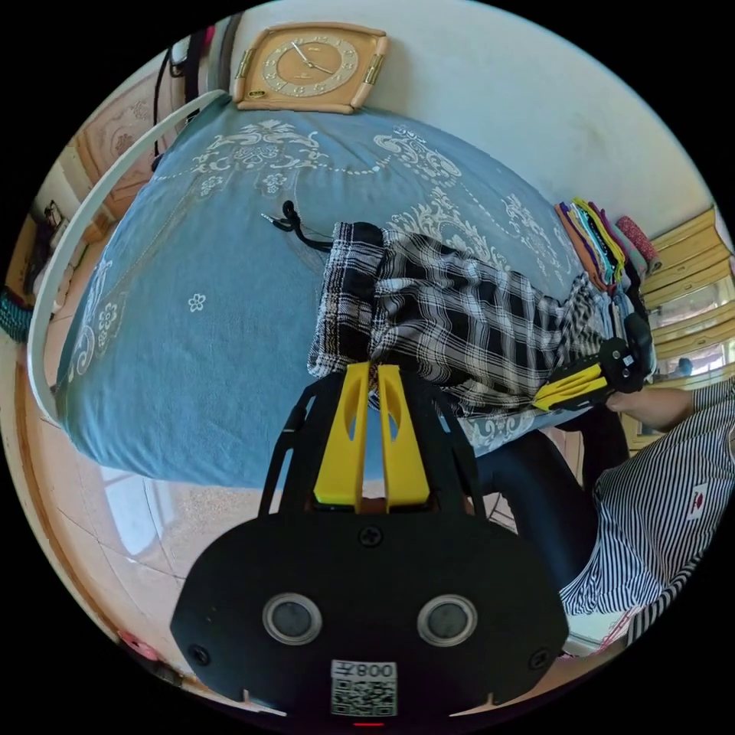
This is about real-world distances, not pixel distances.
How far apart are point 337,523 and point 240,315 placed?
10.59 inches

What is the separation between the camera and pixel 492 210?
1.542 ft

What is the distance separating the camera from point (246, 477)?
0.221 m

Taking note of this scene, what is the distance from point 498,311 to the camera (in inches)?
14.73

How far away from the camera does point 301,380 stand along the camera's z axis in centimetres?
25.0

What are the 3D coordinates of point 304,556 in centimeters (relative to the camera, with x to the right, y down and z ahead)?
(-1.7, 4.7, 4.1)

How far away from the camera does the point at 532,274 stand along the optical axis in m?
0.477

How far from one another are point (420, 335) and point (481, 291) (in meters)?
0.190

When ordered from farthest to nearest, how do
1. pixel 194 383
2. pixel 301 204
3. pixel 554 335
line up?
1. pixel 554 335
2. pixel 301 204
3. pixel 194 383

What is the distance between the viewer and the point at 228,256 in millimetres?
241

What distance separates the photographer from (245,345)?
23.5 cm

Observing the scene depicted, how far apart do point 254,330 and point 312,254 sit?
0.140 metres

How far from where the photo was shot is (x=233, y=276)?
241 mm

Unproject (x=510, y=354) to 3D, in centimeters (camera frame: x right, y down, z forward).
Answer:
(27.0, -3.6, 36.5)

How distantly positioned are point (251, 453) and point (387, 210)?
457mm

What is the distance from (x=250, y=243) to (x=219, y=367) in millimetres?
187

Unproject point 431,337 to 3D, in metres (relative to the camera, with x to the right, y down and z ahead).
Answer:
(0.090, -0.054, 0.310)

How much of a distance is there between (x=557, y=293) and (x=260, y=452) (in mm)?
874

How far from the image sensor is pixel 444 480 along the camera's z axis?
0.065 meters

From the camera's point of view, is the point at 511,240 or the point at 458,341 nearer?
the point at 458,341

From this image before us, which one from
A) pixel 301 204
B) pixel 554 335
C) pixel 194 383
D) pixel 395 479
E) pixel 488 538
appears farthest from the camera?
pixel 554 335

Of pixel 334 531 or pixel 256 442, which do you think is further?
pixel 256 442

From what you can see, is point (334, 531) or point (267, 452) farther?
point (267, 452)
